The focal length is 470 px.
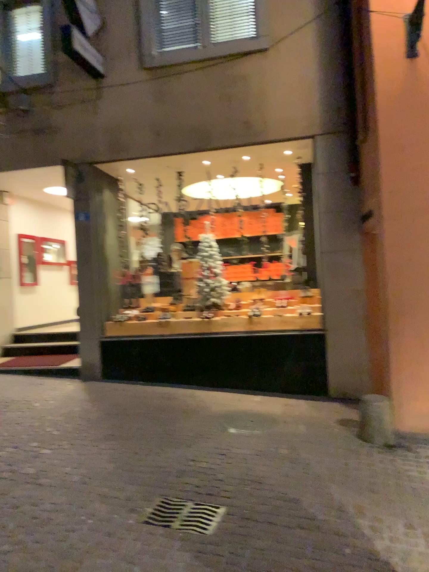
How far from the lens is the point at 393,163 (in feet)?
15.8

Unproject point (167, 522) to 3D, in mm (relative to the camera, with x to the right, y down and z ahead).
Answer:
(-289, 1531, 2990)

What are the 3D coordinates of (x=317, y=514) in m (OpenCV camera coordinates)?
(0.69, 1.55, 3.15)

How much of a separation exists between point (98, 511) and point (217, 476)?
3.18 ft

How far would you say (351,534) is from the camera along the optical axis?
2928mm

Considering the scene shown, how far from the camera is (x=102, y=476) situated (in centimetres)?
363

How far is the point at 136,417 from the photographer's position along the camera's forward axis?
16.3 ft

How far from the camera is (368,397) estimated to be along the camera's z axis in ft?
15.5

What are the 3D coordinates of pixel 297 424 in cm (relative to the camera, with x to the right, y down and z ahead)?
(86, 150, 491)

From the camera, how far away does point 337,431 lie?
4746mm

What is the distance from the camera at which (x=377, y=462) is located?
159 inches

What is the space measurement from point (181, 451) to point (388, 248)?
2.87m

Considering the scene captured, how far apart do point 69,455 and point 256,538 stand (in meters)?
1.87

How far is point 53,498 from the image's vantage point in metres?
3.25

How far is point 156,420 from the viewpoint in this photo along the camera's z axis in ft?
16.2
